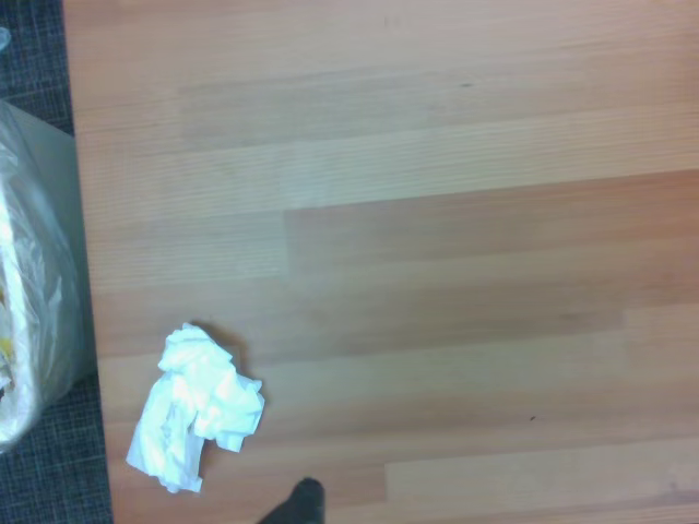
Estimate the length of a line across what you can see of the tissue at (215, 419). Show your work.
True size ≈ 7.2 cm
Edge pixels: (147, 396), (253, 433)
Size in the image = sqrt((253 - 147)^2 + (433 - 396)^2) = 112 px
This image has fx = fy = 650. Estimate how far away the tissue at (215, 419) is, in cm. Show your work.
Distance from the camera = focal length * true size / size in the image = 650 * 7.2 / 112 = 41.8 cm
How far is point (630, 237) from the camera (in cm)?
44.1
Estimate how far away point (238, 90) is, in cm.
44.3
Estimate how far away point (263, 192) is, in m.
0.44
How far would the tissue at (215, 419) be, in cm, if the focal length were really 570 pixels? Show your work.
Distance from the camera = focal length * true size / size in the image = 570 * 7.2 / 112 = 36.6 cm
